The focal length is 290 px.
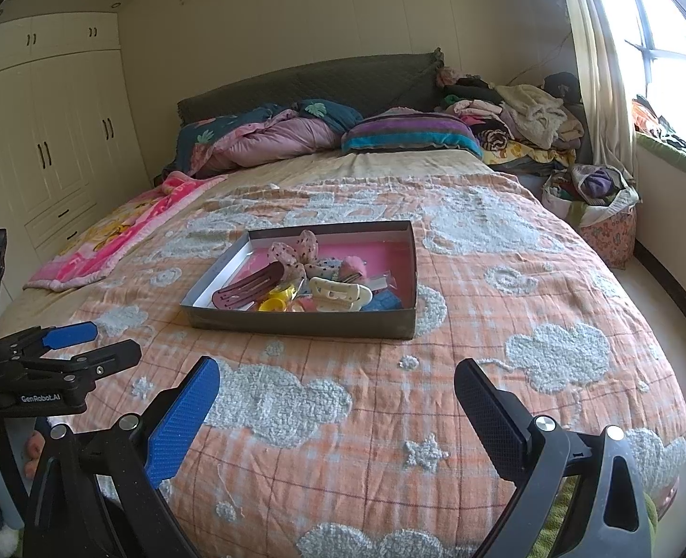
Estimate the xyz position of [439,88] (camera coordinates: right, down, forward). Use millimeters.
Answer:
(685, -1335, 1648)

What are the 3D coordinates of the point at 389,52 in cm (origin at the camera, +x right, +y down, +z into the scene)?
(36.7, -173.0, 170.7)

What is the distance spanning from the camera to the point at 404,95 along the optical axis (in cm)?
173.0

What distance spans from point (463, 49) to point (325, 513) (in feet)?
8.394

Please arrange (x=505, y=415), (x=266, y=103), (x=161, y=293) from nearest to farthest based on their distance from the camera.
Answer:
(x=505, y=415), (x=161, y=293), (x=266, y=103)

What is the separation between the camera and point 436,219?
54.6 cm

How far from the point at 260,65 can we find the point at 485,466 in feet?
8.677

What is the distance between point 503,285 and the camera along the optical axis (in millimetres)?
349

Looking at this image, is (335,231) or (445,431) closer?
(445,431)

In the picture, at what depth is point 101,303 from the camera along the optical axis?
1.497 ft

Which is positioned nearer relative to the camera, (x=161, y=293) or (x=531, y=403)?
(x=531, y=403)

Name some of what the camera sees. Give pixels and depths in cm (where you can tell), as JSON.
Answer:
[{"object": "cream hair clip", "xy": [339, 294], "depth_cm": 31.7}, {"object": "dotted fabric bow", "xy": [299, 253], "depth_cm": 43.1}, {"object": "shallow dark box", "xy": [301, 325], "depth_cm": 31.6}, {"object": "bag", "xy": [610, 234]}]

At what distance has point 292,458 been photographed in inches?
8.30

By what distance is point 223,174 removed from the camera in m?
1.399

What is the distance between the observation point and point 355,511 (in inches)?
6.74

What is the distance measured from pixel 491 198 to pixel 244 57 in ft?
7.691

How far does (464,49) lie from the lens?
1560mm

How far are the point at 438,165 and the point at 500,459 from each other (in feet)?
3.274
